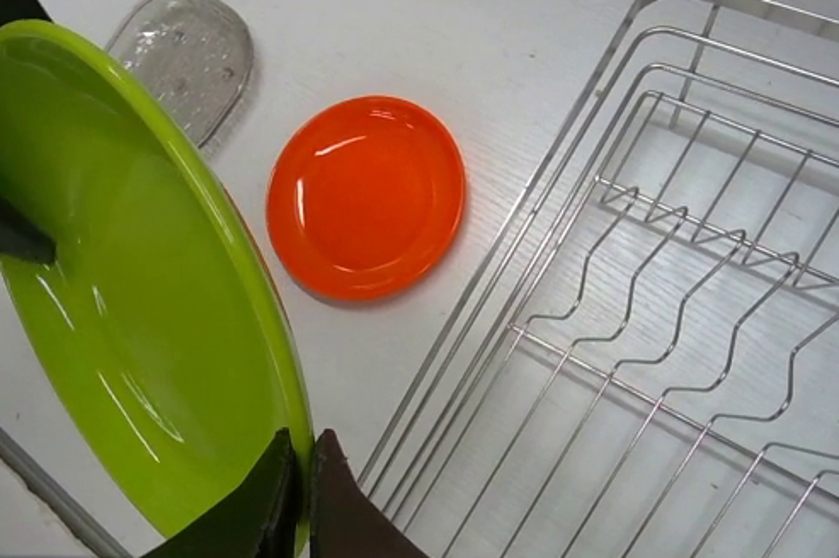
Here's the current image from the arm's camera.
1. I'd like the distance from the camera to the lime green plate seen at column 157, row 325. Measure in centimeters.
Roughly 20.4 centimeters.
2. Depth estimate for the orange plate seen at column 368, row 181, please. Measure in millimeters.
Close to 494 millimeters.
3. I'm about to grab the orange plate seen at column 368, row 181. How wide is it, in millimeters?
My estimate is 150 millimeters.
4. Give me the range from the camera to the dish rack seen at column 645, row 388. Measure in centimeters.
42.0 centimeters.
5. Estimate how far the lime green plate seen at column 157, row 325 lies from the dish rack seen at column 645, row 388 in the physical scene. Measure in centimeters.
It's about 33.2 centimeters.
